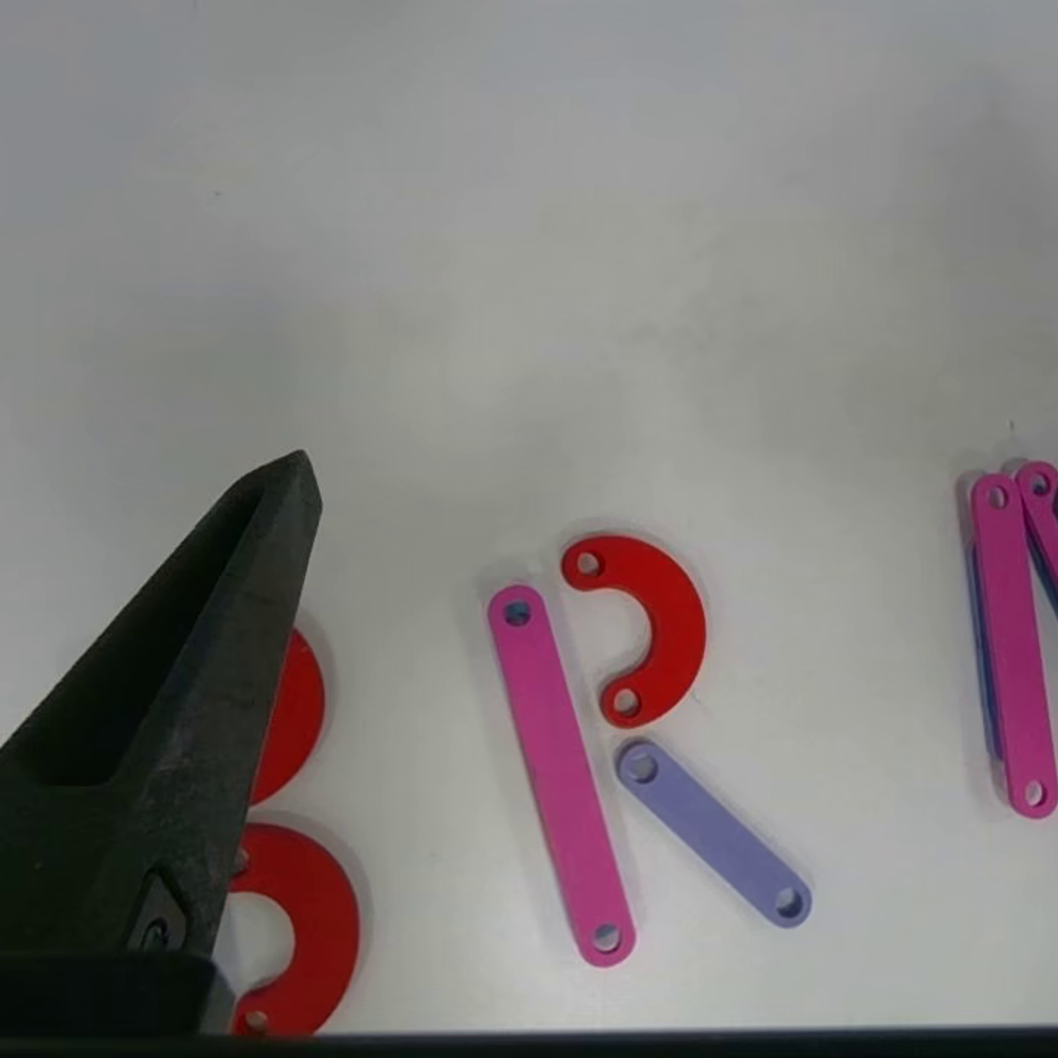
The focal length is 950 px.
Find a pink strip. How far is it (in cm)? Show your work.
Position in the image: (516, 612)
Edge pixels: (509, 586), (611, 964)
Apparent size = √((611 − 509)² + (964 − 586)²) = 392 px
Physical size ≈ 13.1 cm
Depth = focal length × physical size ÷ apparent size = 950 × 13.1 ÷ 392 = 31.7 cm
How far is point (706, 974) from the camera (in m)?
0.330
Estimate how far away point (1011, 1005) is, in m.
0.349
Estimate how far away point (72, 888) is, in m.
0.069
